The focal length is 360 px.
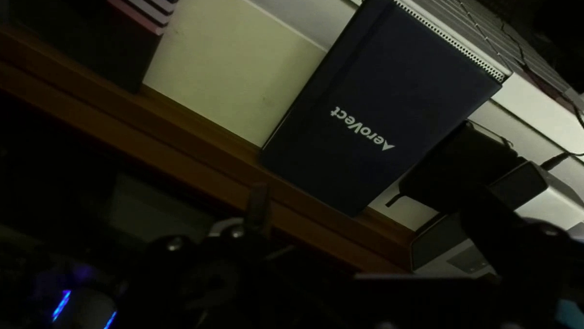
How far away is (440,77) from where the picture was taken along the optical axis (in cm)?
31.2

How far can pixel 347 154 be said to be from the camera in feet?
1.240

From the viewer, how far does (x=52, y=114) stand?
38.3cm

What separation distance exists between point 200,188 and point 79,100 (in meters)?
0.161

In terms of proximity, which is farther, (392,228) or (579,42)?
(579,42)

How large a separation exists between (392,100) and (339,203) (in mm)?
146

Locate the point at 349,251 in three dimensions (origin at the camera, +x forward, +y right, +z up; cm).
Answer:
(46.2, 7.5, -11.3)

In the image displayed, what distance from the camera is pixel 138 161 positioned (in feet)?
1.314

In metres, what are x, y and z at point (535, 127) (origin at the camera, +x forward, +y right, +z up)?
(0.533, 0.370, 0.057)

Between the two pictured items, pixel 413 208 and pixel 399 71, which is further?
pixel 413 208

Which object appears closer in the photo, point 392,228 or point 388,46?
point 388,46

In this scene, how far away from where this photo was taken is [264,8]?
32.4cm

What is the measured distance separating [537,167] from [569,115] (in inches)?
10.00

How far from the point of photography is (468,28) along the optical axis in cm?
56.1

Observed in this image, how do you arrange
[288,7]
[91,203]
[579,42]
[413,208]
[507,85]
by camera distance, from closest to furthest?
1. [288,7]
2. [91,203]
3. [413,208]
4. [507,85]
5. [579,42]

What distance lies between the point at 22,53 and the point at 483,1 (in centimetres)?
125.8

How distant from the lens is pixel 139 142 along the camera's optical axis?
0.405 metres

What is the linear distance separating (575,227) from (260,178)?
0.333 meters

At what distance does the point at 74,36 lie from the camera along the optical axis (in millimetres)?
356

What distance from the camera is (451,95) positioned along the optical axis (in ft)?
1.050

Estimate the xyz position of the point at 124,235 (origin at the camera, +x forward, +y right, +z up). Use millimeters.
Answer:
(391, -182, -77)

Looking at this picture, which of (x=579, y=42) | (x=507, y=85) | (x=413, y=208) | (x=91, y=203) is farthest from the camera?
(x=579, y=42)

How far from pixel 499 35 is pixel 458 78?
21.69 inches
